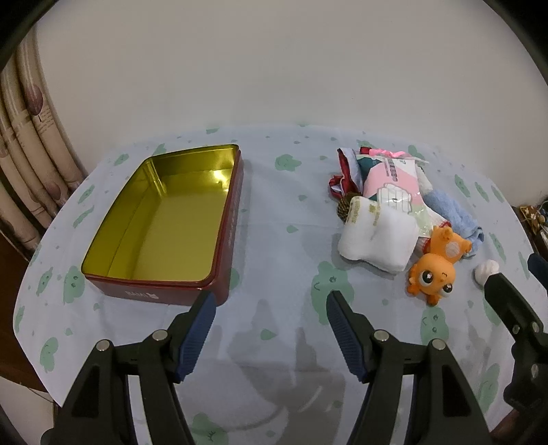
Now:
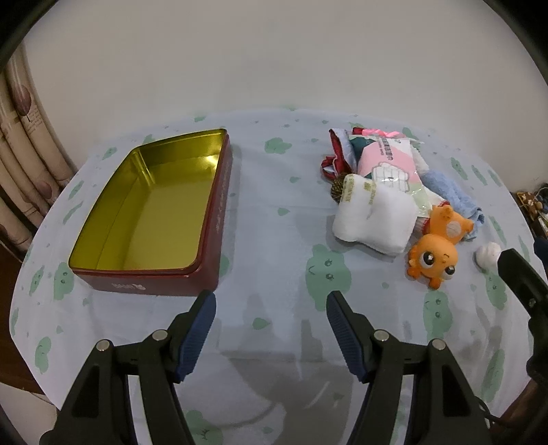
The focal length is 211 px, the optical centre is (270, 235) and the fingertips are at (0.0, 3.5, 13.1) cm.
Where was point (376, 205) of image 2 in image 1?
[379, 226]
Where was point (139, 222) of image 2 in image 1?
[151, 232]
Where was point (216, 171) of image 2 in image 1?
[230, 187]
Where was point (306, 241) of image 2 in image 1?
[312, 259]
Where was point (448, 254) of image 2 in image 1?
[446, 273]
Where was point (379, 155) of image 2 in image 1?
[385, 177]
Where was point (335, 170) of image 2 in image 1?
[342, 189]
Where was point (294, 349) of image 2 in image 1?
[298, 359]
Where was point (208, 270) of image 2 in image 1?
[220, 283]
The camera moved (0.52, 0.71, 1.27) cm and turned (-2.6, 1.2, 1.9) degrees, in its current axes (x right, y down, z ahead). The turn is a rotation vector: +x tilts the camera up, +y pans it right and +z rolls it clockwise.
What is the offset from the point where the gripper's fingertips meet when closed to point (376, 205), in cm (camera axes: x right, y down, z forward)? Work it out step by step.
Match in image 1: (379, 226)
Lens distortion: too large to triangulate
Estimated depth ~ 17.5 cm
Right of the camera ~ 9.7 cm
Down from the camera ~ -2.8 cm
Offset = (right, down, depth) - fingertips = (9.7, -2.8, 17.5) - (0.0, 3.5, 13.1) = (9.7, -6.3, 4.4) cm
Would closing now pinch that exact spot? no
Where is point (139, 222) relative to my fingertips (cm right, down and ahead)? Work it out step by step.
Match in image 1: (151, 232)
Lens distortion: too large to triangulate
Estimated depth ~ 24.4 cm
Right of the camera ~ -17.5 cm
Down from the camera ~ -1.7 cm
Offset = (right, down, depth) - fingertips = (-17.5, -1.7, 24.4) - (0.0, 3.5, 13.1) = (-17.5, -5.2, 11.3) cm
Would closing now pinch that exact spot? no
